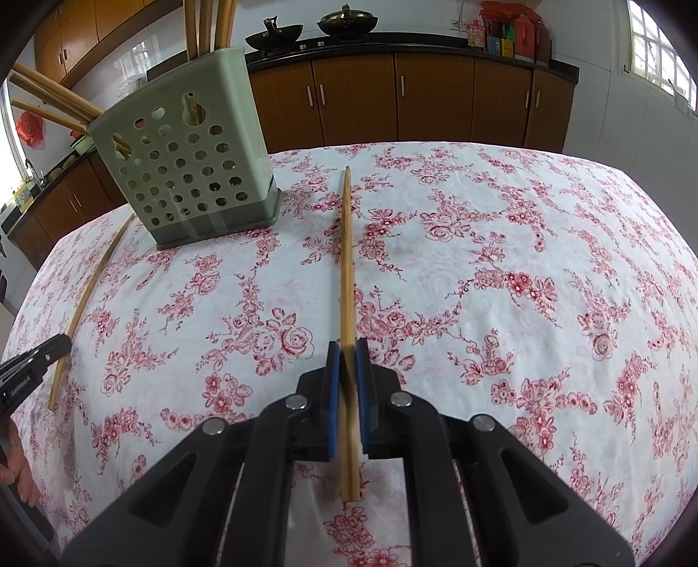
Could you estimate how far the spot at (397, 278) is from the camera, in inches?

The estimated depth of the spot at (397, 278) from the camera is 6.3 in.

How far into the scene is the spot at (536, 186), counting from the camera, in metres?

The spot at (536, 186) has a depth from the camera of 0.225 m.

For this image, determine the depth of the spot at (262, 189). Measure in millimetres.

In camera coordinates, the spot at (262, 189) has a depth of 188 mm.

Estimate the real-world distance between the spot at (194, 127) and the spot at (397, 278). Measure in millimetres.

The distance separating the spot at (194, 127) and the spot at (397, 278) is roughly 168 mm.

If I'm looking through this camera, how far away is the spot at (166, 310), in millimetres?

The spot at (166, 310) appears at a camera distance of 161 mm.

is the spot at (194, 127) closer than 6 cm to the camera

No.

